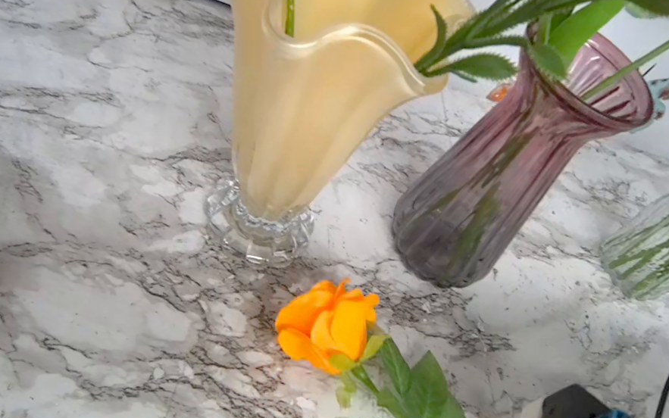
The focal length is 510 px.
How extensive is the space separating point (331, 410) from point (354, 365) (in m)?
0.055

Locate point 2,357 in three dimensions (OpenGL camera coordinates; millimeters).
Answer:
(-204, -86, -315)

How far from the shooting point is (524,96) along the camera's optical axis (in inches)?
13.37

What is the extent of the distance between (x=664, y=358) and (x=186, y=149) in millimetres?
508

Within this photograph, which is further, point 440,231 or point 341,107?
point 440,231

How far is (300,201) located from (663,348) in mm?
422

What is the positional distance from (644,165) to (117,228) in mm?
676

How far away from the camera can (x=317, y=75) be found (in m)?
0.244

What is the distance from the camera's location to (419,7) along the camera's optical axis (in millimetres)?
302

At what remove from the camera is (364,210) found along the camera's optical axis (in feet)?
1.574

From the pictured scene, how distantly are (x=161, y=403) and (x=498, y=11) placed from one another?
0.956ft

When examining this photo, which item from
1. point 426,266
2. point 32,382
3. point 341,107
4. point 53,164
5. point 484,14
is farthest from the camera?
point 426,266

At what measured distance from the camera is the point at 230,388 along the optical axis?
0.352m

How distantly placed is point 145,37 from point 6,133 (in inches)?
6.39

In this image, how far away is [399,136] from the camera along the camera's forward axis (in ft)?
1.817

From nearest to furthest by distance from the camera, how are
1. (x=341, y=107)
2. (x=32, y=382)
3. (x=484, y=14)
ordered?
(x=484, y=14)
(x=341, y=107)
(x=32, y=382)

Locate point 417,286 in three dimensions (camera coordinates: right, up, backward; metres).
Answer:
(0.075, -0.065, -0.454)

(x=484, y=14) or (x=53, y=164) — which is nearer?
(x=484, y=14)

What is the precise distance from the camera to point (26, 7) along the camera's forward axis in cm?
46.7

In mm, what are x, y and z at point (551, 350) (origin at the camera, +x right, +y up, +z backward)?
(201, -123, -469)

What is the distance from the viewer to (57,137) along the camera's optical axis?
16.04 inches

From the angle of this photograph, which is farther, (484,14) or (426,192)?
(426,192)

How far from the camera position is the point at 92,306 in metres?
0.349
